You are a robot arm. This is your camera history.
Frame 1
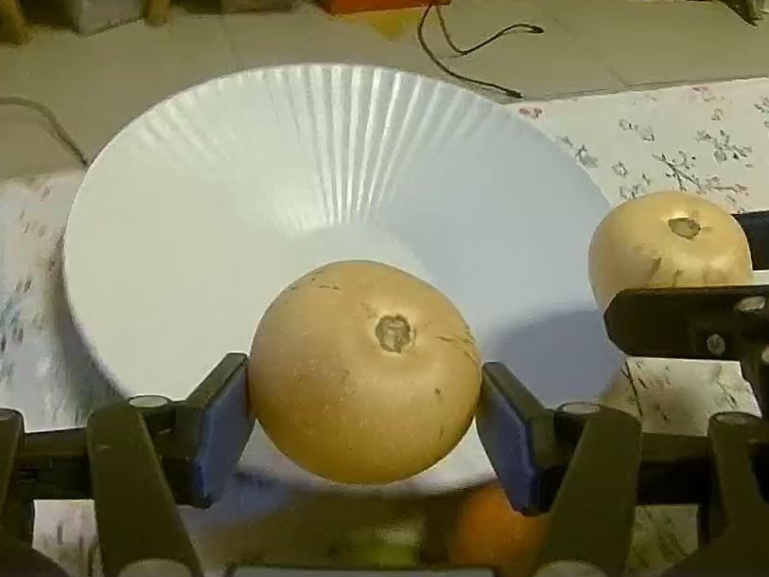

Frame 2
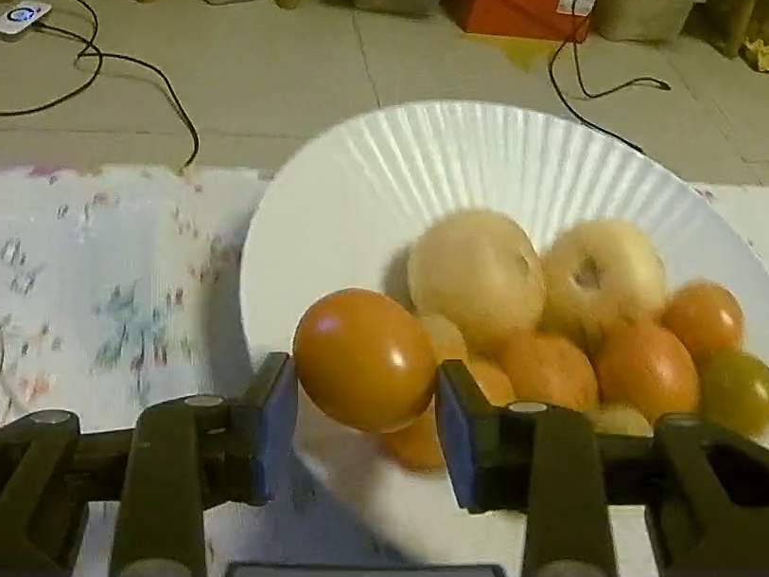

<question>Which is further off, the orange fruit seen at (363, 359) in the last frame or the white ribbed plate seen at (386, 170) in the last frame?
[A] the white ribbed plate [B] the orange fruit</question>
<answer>[A] the white ribbed plate</answer>
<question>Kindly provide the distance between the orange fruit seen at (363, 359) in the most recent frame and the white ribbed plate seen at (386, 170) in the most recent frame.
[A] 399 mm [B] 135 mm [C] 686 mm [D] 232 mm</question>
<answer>[B] 135 mm</answer>
